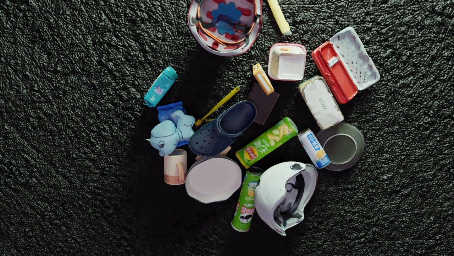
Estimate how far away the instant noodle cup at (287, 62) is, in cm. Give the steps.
Edges: (268, 62), (305, 62)
Actual size across the line of sight ≈ 11.4 cm
Size in the image = 305 - 268 = 37 px
Focal length ≈ 330 px
Distance = focal length × actual size / size in the image = 330 × 11.4 / 37 = 101.7 cm
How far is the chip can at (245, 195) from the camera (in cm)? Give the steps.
Edges: (256, 167), (238, 231)
Actual size across the line of sight ≈ 24.2 cm
Size in the image = √((256 - 238)² + (231 - 167)²) = 66 px
Distance = focal length × actual size / size in the image = 330 × 24.2 / 66 = 121.0 cm
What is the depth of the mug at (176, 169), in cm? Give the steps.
Edges: (175, 148), (176, 185)
Actual size across the line of sight ≈ 12.6 cm
Size in the image = √((176 - 175)² + (185 - 148)²) = 37 px
Distance = focal length × actual size / size in the image = 330 × 12.6 / 37 = 112.4 cm
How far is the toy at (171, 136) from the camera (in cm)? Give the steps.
Edges: (153, 147), (193, 116)
Actual size across the line of sight ≈ 16.4 cm
Size in the image = √((193 - 153)² + (147 - 116)²) = 51 px
Distance = focal length × actual size / size in the image = 330 × 16.4 / 51 = 106.1 cm
